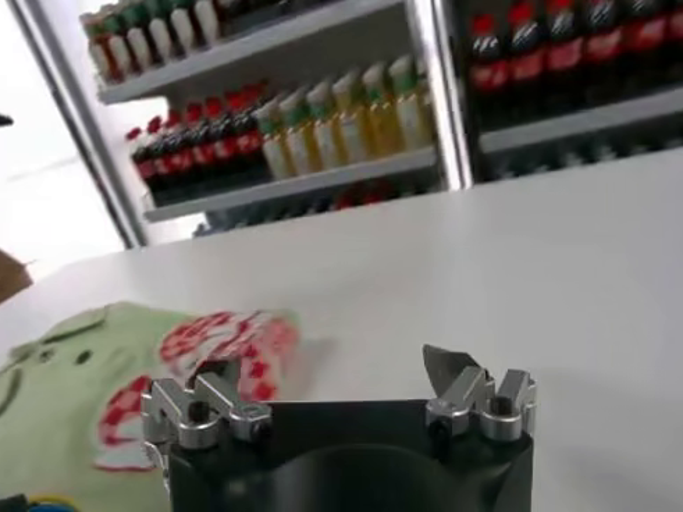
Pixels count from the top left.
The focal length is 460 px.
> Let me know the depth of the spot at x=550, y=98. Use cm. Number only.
99.4
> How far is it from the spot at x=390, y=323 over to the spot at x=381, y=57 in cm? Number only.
113.5
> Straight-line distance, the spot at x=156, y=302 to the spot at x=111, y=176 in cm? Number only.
185.4
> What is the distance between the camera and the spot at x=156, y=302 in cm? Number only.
52.3
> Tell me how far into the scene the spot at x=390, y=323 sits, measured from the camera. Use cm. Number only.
35.7
